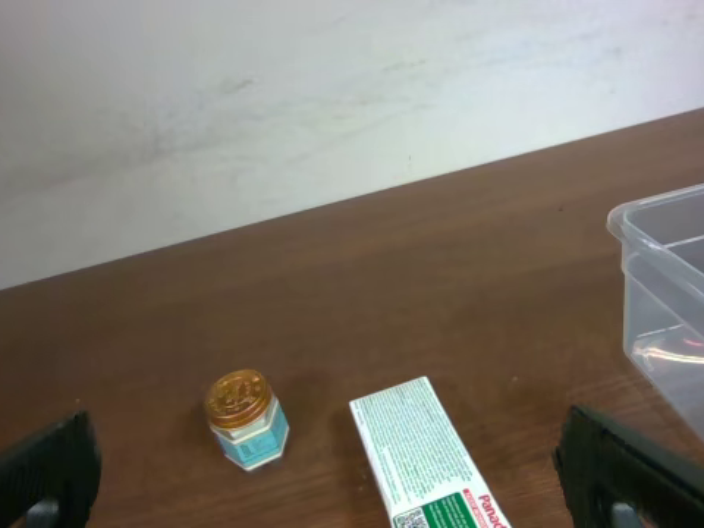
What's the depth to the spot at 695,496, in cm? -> The z-distance from the camera to the spot at 695,496 is 6.2 centimeters.
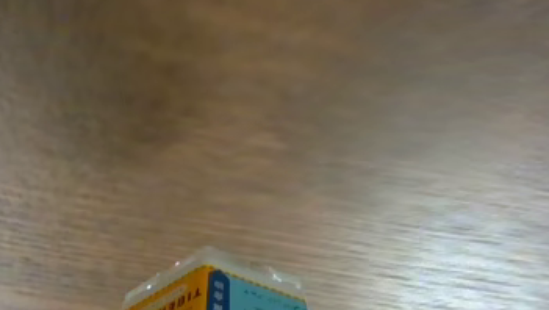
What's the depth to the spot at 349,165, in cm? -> The z-distance from the camera to the spot at 349,165 is 15.3 centimeters.
